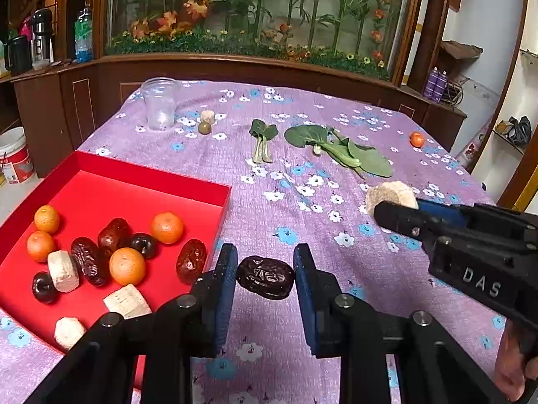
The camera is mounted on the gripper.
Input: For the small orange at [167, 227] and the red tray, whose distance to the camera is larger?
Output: The red tray.
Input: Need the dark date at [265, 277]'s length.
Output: 2.6 cm.
